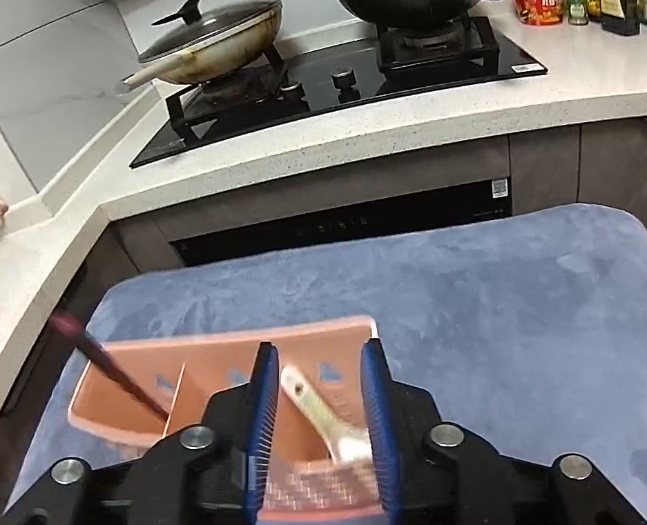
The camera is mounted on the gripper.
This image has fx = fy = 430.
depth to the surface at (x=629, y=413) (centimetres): 24.9
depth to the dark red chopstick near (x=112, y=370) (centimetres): 24.8
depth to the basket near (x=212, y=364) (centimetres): 25.0
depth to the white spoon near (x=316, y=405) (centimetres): 24.5
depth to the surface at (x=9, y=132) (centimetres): 61.5
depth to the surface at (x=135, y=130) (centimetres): 95.9
